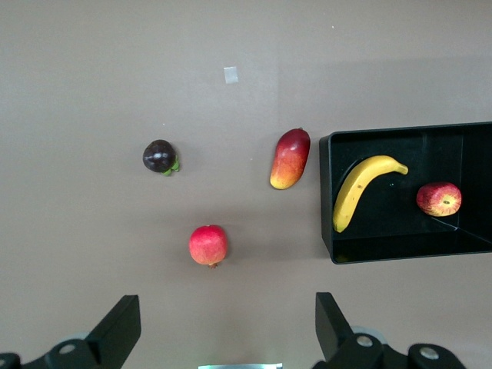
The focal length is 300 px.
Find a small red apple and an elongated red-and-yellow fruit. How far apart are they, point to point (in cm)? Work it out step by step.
Small red apple: pixel (438, 197), depth ≈ 57.2 cm
Elongated red-and-yellow fruit: pixel (294, 144), depth ≈ 55.5 cm
Offset across the image ≈ 29.9 cm
Depth offset = 57.2 − 55.5 = 1.7 cm
Distance = √(offset across the image² + depth offset²) = √(29.9² + 1.7²) = 29.9 cm
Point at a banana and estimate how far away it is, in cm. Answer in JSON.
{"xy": [377, 165], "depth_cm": 57.8}
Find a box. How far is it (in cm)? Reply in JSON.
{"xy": [388, 228], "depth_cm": 64.1}
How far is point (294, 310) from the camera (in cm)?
66.9
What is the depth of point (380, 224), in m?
0.64
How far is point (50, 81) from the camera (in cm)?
57.1
